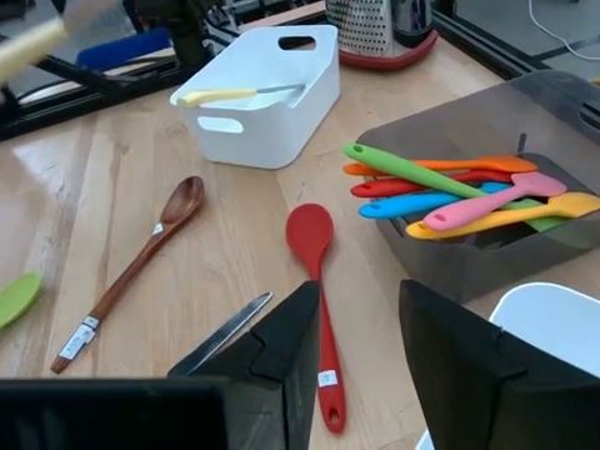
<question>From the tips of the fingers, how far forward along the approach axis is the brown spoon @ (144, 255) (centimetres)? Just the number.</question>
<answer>26.2</answer>
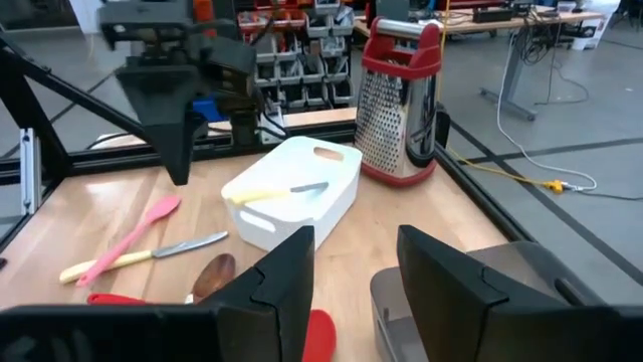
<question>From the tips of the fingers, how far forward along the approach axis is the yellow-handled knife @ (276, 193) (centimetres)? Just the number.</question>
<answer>34.1</answer>
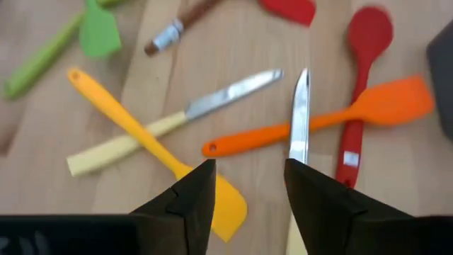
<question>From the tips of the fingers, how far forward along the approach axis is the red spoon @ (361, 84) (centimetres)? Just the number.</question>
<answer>12.5</answer>
